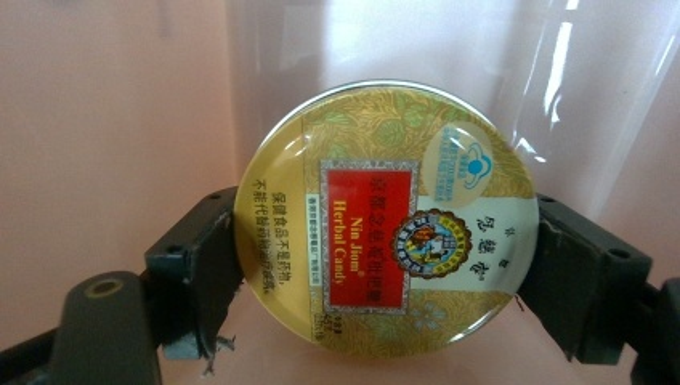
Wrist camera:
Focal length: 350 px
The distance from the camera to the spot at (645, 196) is 131 mm.
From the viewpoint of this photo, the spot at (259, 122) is 136 mm away.
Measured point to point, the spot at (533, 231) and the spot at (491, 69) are 66 mm apart.
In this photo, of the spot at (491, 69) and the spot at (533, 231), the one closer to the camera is the spot at (533, 231).
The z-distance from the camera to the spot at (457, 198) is 74 mm.
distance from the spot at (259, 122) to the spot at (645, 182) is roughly 147 mm
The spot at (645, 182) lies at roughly 128 mm from the camera.
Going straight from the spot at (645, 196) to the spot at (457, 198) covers 107 mm.
